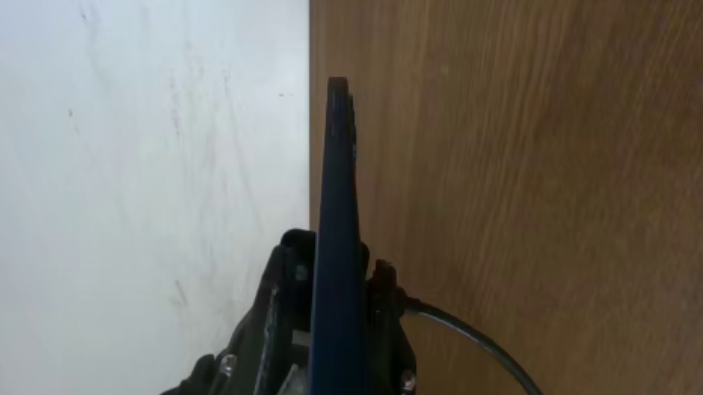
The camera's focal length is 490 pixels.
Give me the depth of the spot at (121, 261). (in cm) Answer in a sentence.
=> From the lens, the spot at (121, 261) is about 45 cm away.
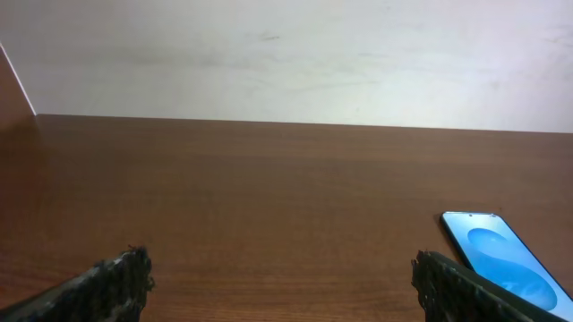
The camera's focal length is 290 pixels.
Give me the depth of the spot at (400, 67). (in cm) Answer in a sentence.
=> From the lens, the spot at (400, 67) is about 56 cm away.
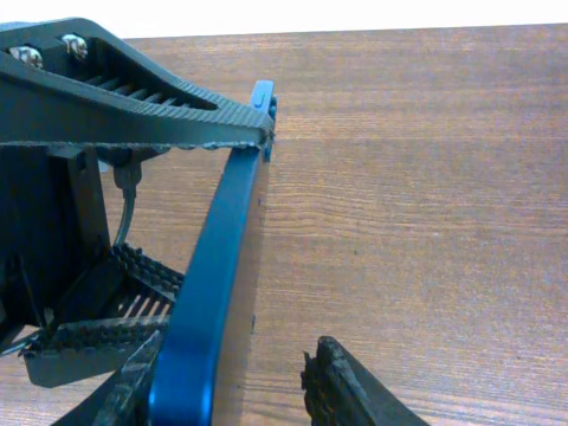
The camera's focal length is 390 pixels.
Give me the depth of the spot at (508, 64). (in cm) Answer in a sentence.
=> From the lens, the spot at (508, 64) is about 44 cm away.
